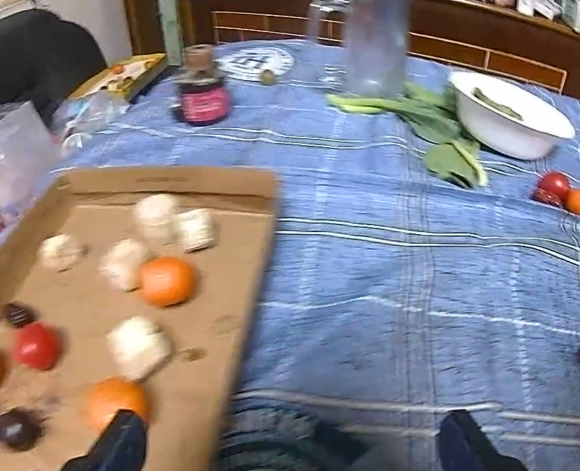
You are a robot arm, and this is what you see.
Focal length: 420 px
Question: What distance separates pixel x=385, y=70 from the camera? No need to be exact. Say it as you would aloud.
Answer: eighteen inches

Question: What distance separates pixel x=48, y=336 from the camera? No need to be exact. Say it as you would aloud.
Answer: nine inches

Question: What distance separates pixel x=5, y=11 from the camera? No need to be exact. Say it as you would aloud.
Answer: thirty-eight inches

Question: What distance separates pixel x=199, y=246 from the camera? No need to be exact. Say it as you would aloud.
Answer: twelve inches

